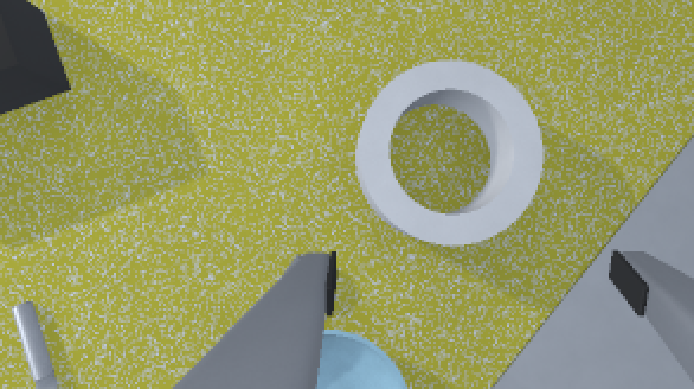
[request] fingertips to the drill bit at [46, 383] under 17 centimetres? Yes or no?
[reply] no
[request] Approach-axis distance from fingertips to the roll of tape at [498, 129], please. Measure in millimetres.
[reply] 213 millimetres
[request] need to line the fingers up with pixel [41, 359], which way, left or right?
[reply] left
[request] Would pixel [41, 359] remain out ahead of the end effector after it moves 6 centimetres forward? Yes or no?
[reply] yes
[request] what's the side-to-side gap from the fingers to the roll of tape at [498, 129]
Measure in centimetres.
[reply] right: 5.5 centimetres
